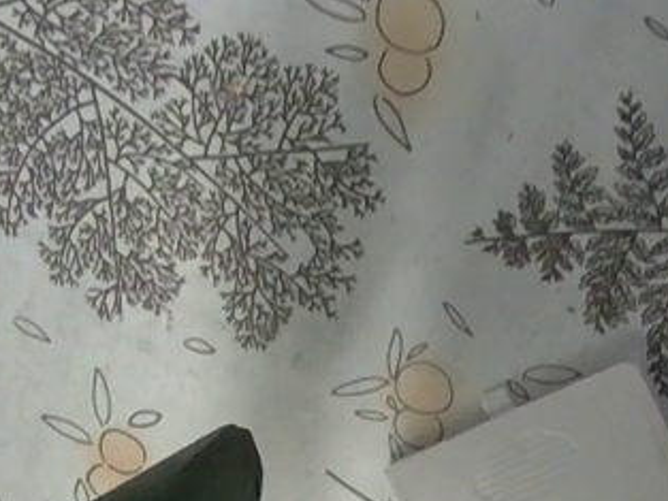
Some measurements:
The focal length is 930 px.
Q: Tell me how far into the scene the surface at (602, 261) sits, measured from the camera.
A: roughly 0.142 m
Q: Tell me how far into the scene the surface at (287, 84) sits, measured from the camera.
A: roughly 0.152 m
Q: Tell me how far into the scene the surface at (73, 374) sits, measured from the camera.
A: roughly 0.178 m
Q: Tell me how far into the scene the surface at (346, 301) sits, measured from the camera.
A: roughly 0.157 m
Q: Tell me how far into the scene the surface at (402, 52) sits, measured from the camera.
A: roughly 0.145 m
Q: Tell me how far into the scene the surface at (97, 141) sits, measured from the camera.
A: roughly 0.165 m
